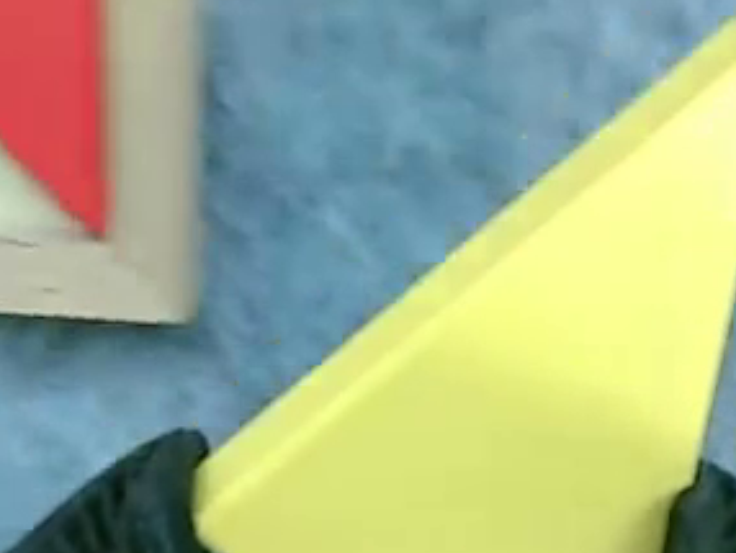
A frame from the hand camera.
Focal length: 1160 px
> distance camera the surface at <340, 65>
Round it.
13 cm, roughly.
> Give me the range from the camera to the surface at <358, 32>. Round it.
Approximately 13 cm.
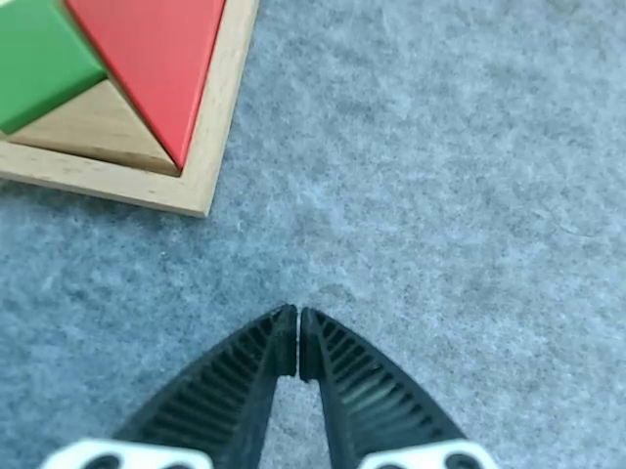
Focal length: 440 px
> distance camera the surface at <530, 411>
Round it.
15 cm, roughly.
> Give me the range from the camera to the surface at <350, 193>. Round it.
Approximately 15 cm.
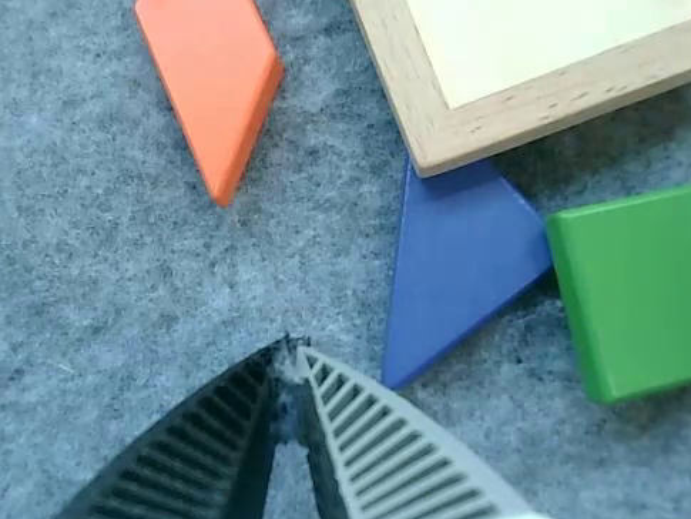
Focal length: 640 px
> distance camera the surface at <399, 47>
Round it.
13 cm, roughly.
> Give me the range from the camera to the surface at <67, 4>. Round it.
Approximately 16 cm.
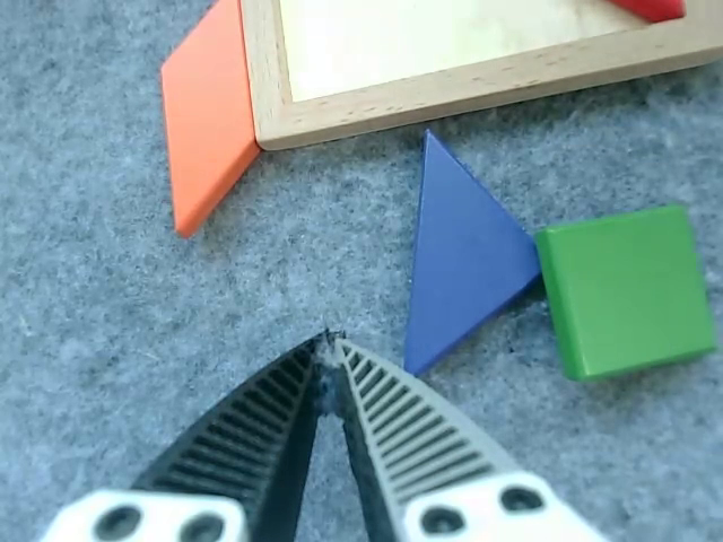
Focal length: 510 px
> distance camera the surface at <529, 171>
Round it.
13 cm, roughly.
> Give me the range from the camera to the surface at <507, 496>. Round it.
Approximately 8 cm.
